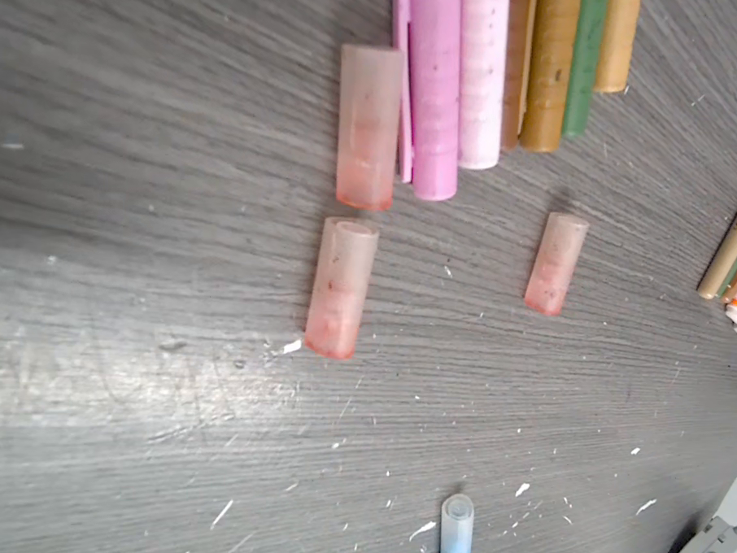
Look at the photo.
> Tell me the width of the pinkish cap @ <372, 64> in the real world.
0.6 inches.
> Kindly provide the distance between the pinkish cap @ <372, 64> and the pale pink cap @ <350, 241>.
1.6 inches.
